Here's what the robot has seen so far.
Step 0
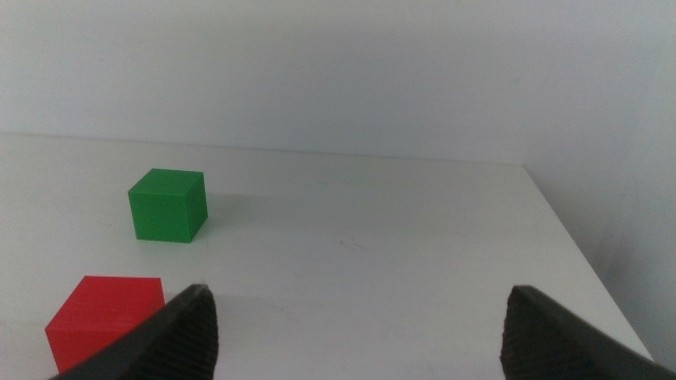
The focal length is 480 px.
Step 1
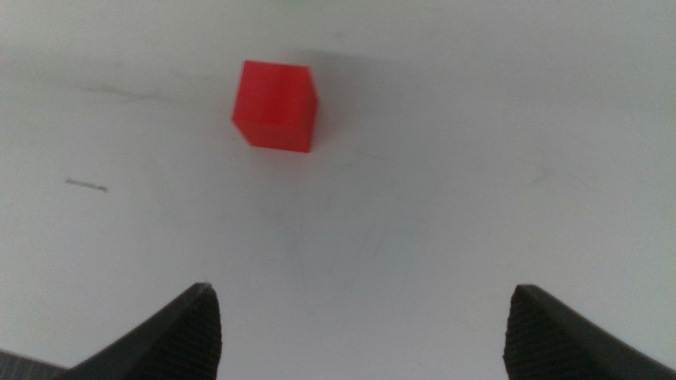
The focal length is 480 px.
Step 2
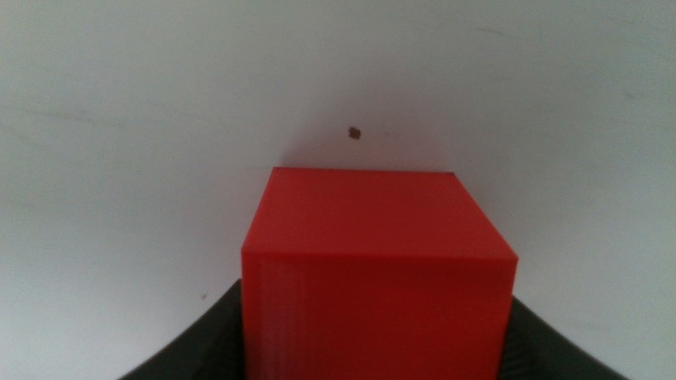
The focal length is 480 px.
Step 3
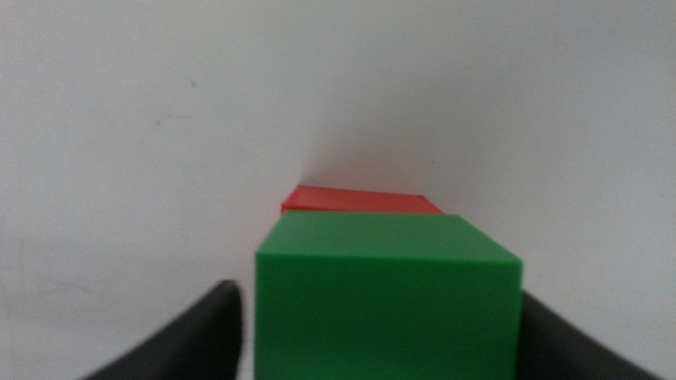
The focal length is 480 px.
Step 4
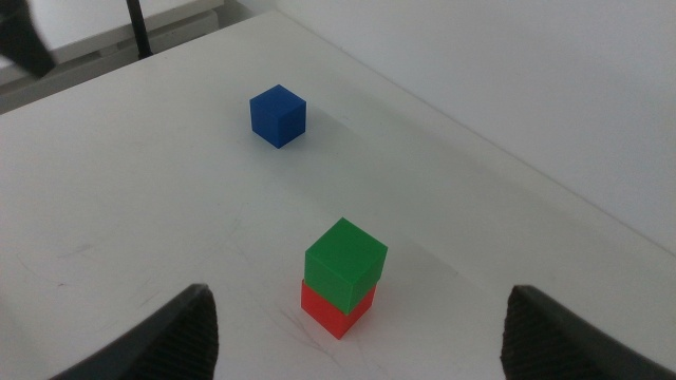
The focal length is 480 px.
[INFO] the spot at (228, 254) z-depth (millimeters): 499
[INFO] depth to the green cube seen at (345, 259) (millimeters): 381
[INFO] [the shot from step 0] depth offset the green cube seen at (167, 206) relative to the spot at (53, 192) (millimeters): -96
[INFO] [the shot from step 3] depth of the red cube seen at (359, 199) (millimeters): 171
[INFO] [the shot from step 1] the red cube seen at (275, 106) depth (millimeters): 341
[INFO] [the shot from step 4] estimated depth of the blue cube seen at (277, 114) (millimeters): 573
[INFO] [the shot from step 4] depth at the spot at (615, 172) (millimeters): 557
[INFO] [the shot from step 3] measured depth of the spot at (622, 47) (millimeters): 177
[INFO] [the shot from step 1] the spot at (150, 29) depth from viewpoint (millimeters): 437
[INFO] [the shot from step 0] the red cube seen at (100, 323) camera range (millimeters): 270
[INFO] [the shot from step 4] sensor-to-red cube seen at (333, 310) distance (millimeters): 417
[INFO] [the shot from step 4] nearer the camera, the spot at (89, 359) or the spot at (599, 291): spot at (89, 359)
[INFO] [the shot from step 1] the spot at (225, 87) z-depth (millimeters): 409
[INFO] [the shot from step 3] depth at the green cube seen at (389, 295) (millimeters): 88
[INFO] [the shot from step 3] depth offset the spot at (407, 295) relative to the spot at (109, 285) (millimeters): -93
